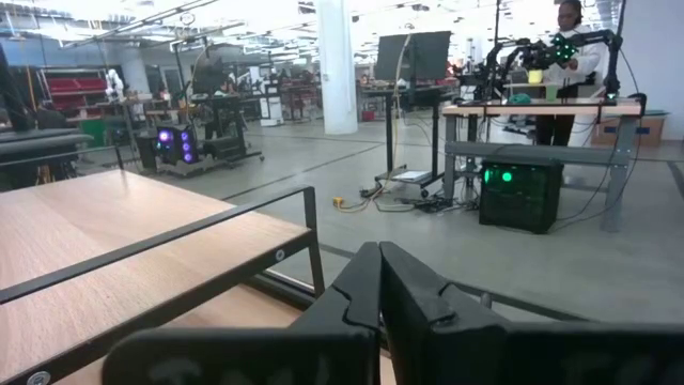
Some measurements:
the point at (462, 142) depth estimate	285 cm
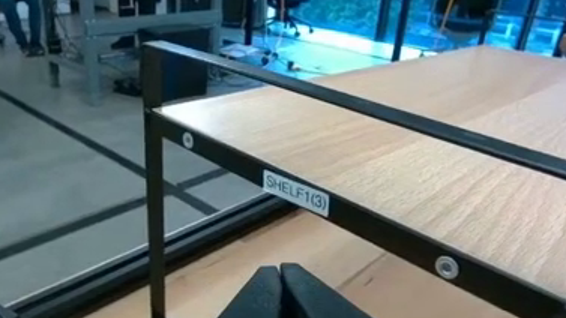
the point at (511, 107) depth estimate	31 cm
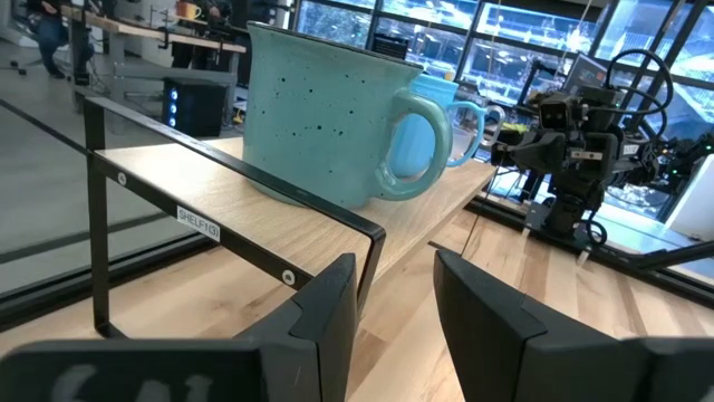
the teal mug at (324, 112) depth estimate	20 cm
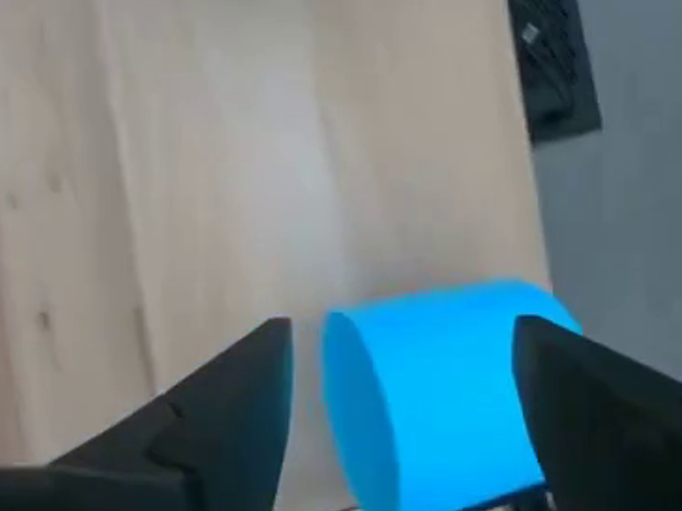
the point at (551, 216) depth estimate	148 cm
